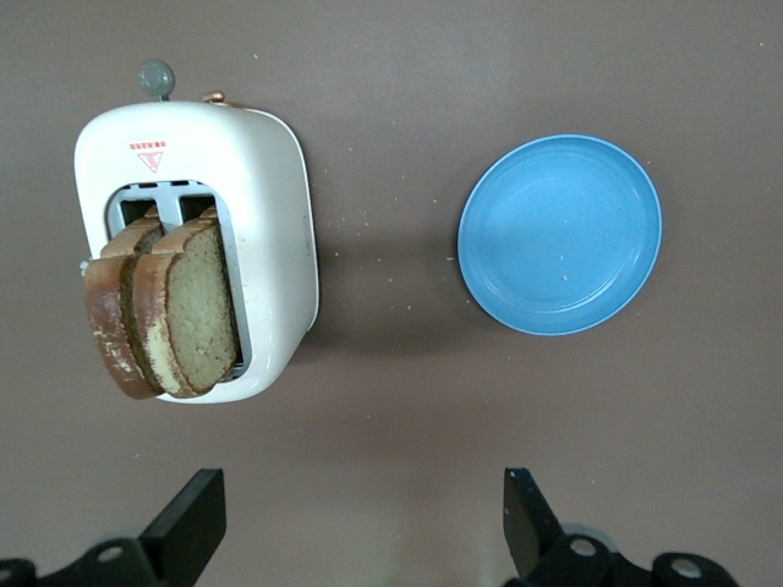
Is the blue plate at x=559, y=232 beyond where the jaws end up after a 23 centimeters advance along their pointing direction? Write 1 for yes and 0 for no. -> 1
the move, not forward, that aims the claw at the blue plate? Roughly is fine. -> Right by 18 centimeters and up by 10 centimeters
